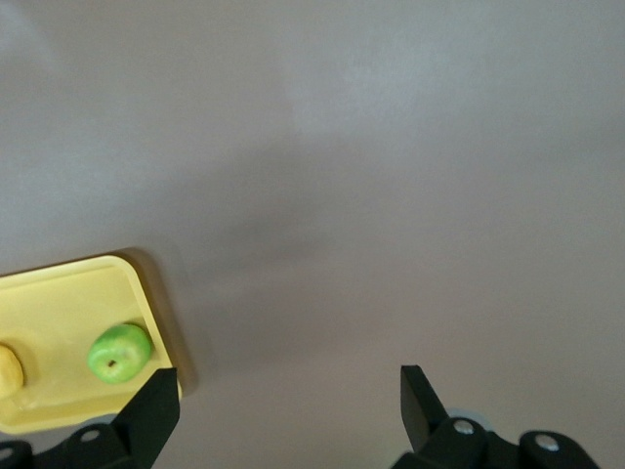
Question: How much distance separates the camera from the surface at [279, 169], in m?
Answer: 0.511 metres

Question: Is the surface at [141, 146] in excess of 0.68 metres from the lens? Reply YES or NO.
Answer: NO

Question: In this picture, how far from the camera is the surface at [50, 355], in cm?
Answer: 61.5 centimetres

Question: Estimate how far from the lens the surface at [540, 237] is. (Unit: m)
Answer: 0.522 metres

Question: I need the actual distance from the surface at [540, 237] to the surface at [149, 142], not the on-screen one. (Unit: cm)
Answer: 55.2 centimetres

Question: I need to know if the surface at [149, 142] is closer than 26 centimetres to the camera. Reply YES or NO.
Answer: NO

